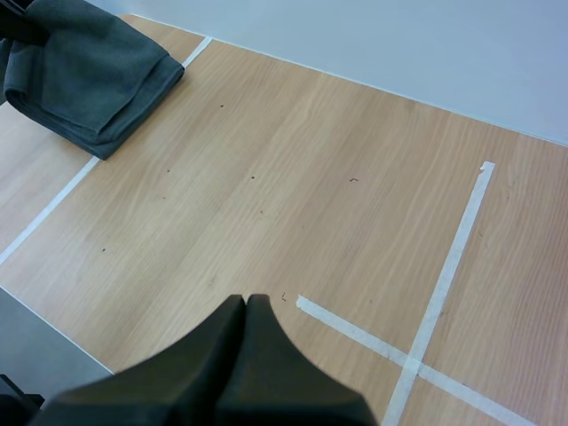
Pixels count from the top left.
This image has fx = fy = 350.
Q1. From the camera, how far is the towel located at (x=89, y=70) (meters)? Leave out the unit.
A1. 0.473

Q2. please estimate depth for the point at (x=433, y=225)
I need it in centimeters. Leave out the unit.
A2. 36.2

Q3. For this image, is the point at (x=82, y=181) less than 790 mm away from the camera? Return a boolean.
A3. True

